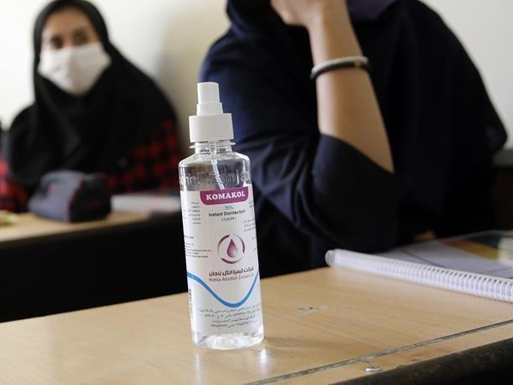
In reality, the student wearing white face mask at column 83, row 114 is 0.34 metres wide.
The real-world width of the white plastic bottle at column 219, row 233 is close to 0.06 metres.
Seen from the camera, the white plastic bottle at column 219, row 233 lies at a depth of 0.98 metres.
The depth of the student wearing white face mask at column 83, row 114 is 2.39 metres.
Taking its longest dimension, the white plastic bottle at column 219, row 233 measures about 0.22 metres.
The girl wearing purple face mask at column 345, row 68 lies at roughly 1.39 metres from the camera.
